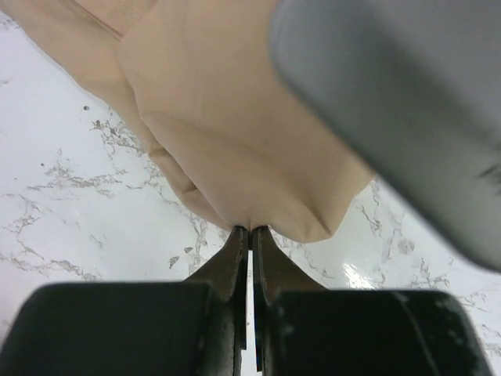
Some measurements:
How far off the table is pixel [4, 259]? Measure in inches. 0.0 inches
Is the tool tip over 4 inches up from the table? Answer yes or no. yes
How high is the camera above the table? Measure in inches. 10.6 inches
